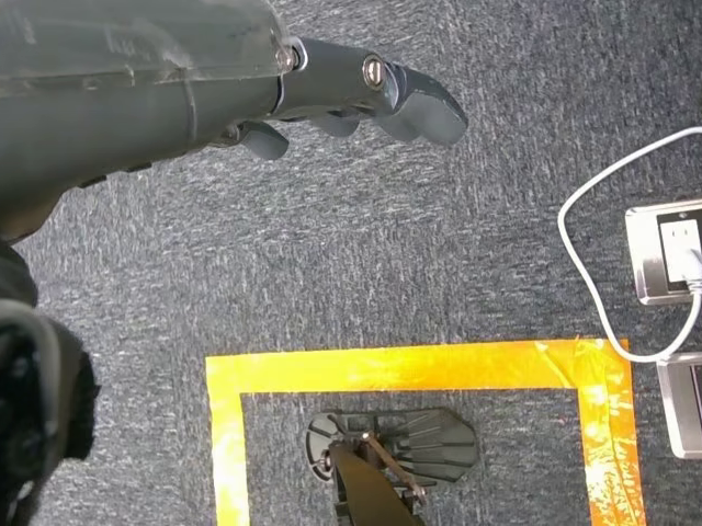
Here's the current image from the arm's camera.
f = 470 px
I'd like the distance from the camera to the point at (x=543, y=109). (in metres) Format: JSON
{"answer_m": 0.550}
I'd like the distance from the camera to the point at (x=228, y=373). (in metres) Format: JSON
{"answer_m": 0.667}
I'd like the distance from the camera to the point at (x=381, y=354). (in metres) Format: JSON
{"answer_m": 0.607}
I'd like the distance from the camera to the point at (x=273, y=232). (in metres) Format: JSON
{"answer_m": 0.651}
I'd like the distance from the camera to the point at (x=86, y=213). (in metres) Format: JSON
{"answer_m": 0.740}
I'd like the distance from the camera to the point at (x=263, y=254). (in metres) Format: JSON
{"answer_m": 0.655}
